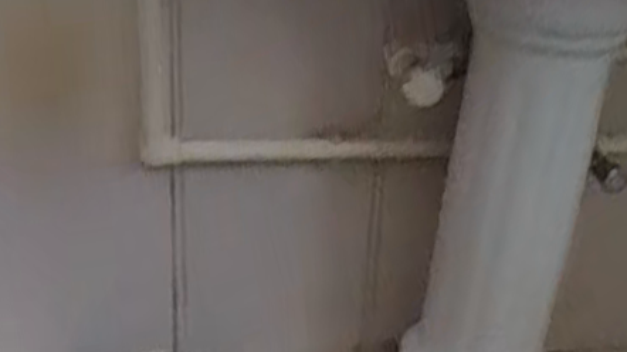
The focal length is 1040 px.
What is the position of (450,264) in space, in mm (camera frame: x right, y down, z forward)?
(156, 101, 1172)

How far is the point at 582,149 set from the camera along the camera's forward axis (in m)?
1.06

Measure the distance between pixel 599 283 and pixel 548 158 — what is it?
0.46m

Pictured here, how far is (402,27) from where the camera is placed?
47.07 inches

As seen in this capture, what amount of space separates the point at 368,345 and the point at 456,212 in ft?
1.13

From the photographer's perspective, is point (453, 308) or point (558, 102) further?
point (453, 308)

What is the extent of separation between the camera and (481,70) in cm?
106.2

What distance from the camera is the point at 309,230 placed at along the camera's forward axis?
4.502 ft

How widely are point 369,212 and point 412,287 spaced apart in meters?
0.18

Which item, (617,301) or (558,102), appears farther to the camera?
(617,301)

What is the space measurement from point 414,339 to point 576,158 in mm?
326

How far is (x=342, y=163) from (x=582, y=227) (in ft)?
1.21

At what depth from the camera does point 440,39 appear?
1245mm

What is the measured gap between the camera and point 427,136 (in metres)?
1.28

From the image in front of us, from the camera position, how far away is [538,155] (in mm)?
1042

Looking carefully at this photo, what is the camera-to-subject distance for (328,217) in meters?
1.35

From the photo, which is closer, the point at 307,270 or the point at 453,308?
the point at 453,308

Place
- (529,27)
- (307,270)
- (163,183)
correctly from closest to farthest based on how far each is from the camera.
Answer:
(529,27)
(163,183)
(307,270)

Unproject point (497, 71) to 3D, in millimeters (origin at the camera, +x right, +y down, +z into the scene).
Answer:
(183, -104, 1029)

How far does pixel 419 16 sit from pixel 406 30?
2.8 cm

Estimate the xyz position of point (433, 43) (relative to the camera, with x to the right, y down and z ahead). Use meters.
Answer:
(0.144, -0.159, 1.244)

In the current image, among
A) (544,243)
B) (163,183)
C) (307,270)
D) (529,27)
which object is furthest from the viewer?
(307,270)

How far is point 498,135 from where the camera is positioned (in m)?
1.05
